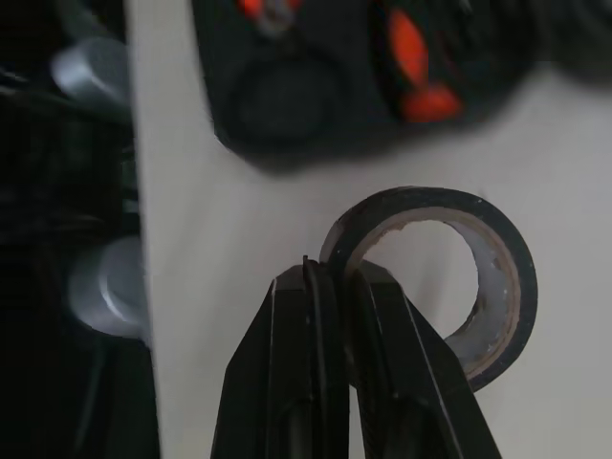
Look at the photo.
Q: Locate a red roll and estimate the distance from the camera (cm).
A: I can't answer that: there isn't a red roll in the photo.
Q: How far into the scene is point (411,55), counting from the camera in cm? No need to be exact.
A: Point (411,55) sits about 16 centimetres away.
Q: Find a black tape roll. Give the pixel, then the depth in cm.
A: (497,277), 9 centimetres
